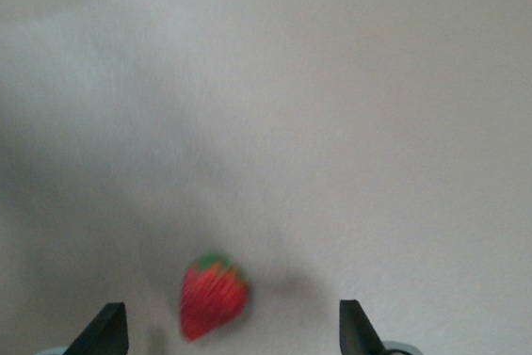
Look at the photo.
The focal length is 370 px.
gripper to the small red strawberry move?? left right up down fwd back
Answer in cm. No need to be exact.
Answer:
Left by 1 centimeter; up by 0 centimeters; forward by 1 centimeter
